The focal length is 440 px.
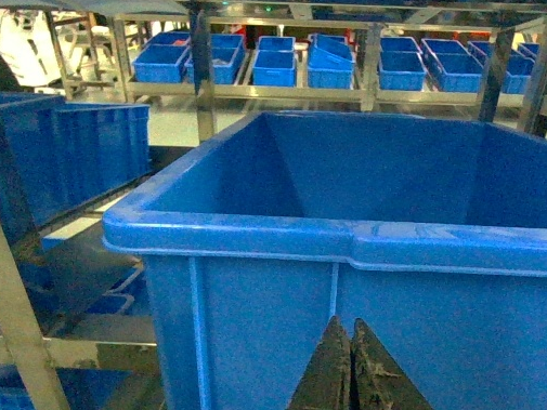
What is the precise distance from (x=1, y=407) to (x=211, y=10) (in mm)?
778

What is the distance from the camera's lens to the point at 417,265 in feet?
0.602

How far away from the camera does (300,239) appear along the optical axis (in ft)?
0.626

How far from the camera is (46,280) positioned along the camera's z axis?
0.415 m

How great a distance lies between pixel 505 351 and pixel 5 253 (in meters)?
0.377

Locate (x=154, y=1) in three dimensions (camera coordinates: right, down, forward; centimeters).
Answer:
(-20.6, -35.5, 79.4)

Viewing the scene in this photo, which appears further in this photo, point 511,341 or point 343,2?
point 343,2

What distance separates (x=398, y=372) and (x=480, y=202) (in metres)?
0.586

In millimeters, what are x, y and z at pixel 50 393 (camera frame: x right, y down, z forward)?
(-219, 186, 430)

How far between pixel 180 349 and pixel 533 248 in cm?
17.9

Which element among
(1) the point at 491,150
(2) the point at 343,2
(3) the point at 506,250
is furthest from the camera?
(2) the point at 343,2

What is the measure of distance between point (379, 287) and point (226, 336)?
8.3 cm

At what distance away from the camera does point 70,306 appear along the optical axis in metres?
0.455

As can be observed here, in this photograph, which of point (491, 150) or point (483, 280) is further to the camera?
point (491, 150)

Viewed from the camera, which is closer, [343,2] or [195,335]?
[195,335]

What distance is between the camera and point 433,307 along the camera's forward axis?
0.199 metres

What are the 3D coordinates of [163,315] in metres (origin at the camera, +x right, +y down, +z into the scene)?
(-0.057, 0.057, 0.224)

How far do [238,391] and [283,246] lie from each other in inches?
3.82

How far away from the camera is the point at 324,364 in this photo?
77mm

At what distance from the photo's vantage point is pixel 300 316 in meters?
0.211

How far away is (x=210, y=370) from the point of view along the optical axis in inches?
9.13

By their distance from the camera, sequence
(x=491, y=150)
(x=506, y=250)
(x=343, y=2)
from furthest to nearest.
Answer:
(x=343, y=2) → (x=491, y=150) → (x=506, y=250)

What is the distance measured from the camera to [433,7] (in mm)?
763
